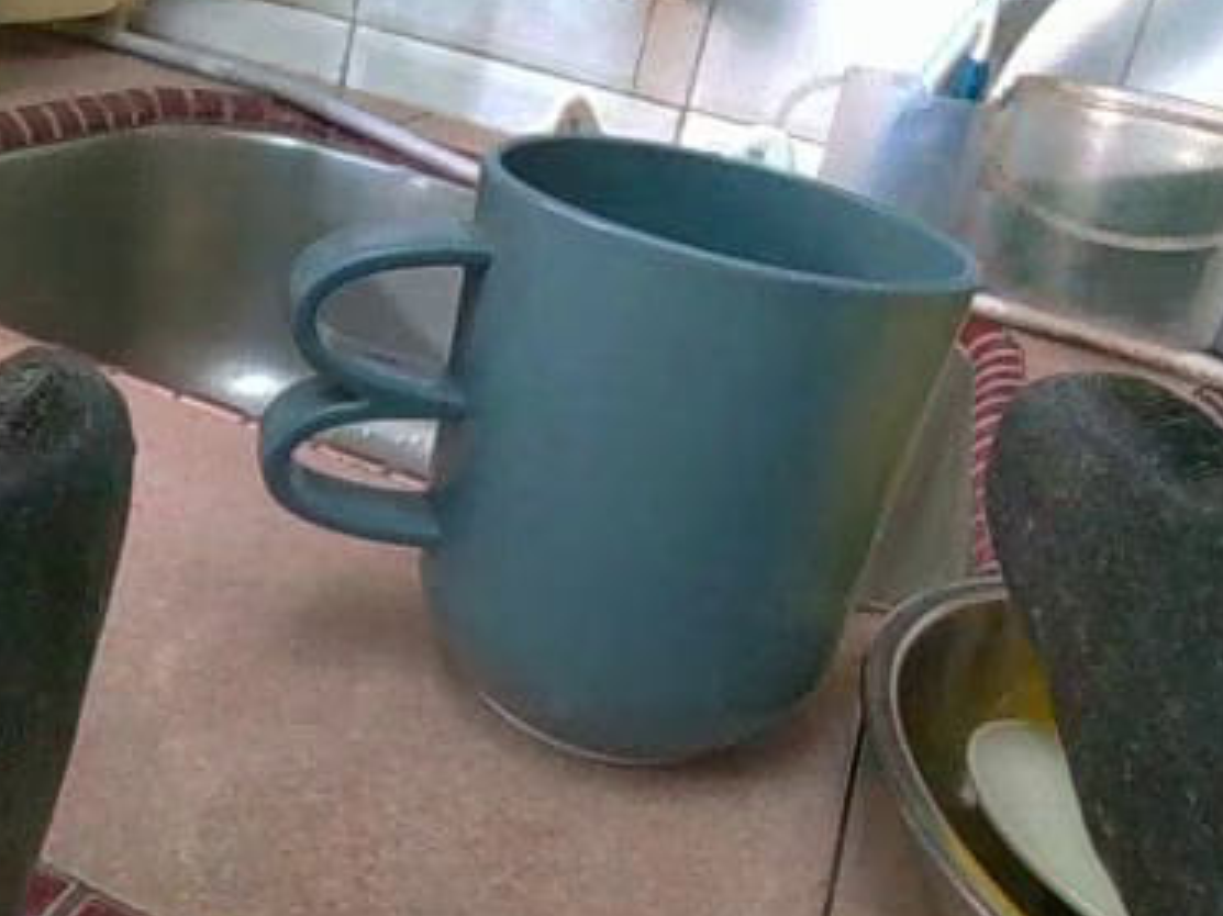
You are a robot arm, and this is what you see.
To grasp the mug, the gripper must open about 9.9 cm.
